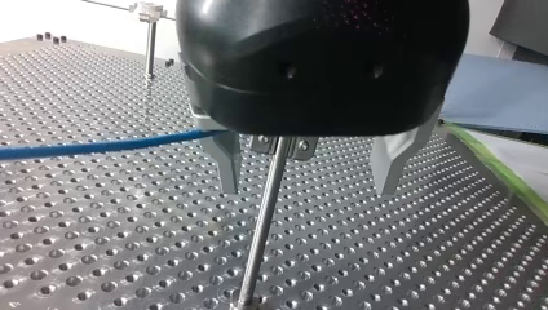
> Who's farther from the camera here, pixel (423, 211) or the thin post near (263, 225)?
Pixel (423, 211) is further away.
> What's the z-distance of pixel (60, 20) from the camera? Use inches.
The camera is 47.7 in from pixel (60, 20).
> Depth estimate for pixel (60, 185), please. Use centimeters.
Close to 31.6 cm.
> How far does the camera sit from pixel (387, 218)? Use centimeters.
Approximately 37.9 cm.
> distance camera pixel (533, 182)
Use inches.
About 23.0 in from the camera.
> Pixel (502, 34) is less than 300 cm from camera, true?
yes
